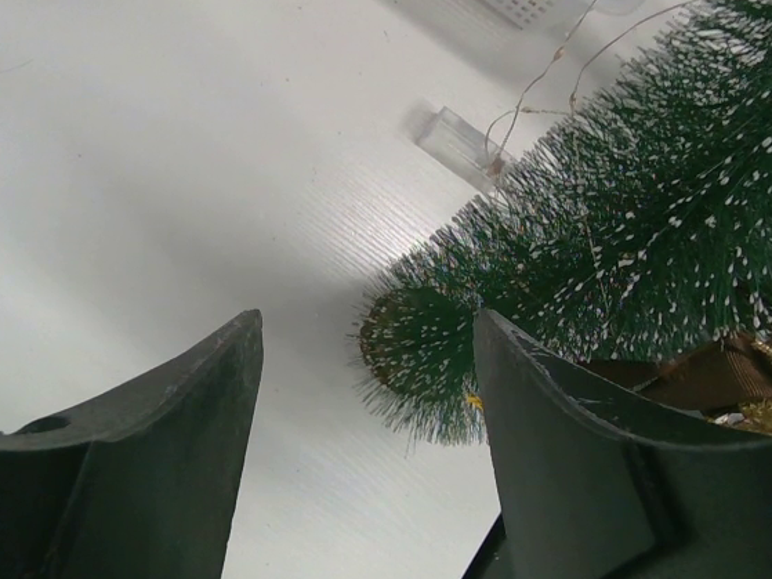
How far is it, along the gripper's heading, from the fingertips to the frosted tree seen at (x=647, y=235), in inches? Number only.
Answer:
0.9
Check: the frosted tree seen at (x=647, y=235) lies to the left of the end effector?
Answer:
No
